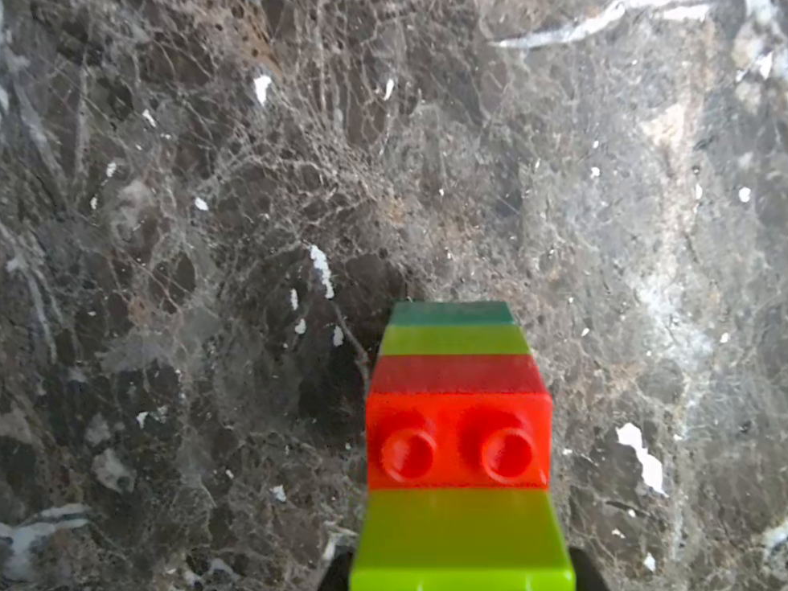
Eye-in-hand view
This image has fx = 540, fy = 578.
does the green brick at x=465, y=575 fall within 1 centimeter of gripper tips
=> no
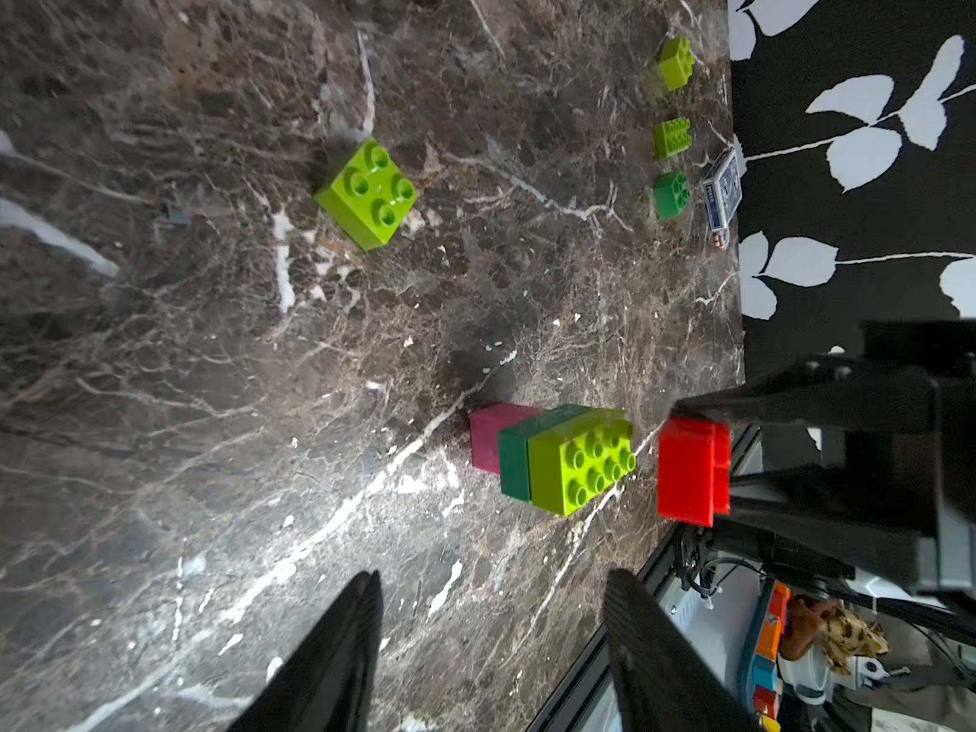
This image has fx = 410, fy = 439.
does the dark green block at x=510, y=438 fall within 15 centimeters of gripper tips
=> yes
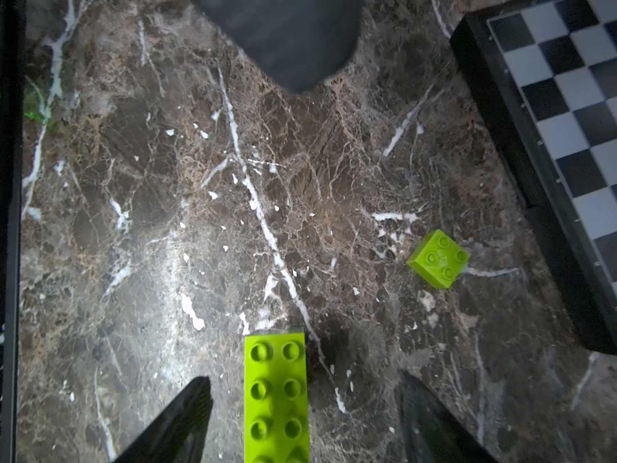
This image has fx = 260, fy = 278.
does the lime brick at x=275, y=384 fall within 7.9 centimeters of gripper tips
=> yes
